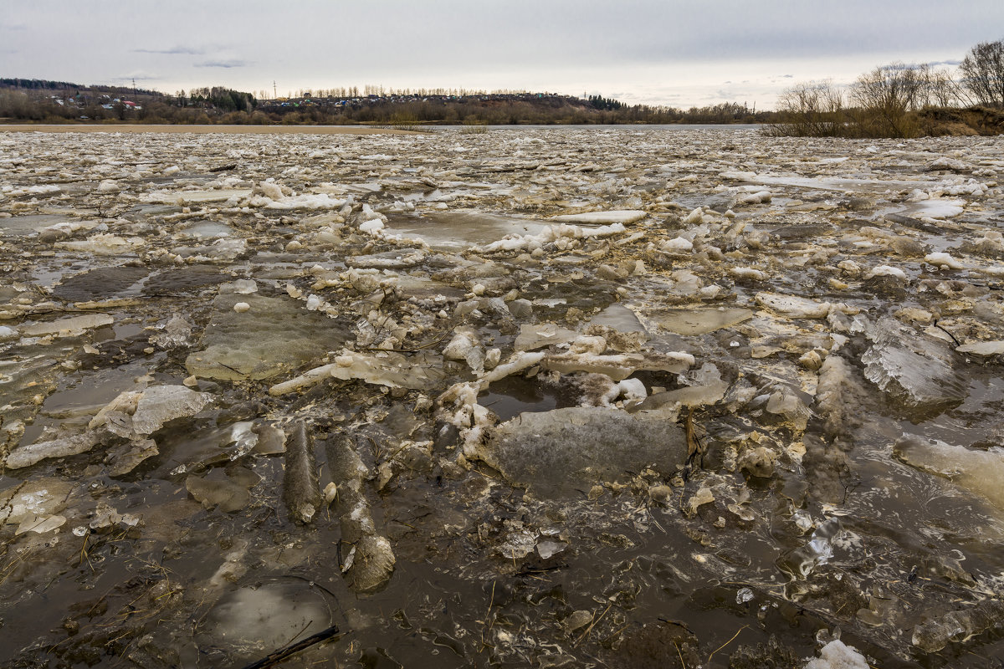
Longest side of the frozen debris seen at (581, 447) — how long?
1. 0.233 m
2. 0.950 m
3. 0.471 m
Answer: 2
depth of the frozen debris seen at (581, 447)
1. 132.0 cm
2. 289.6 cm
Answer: 2
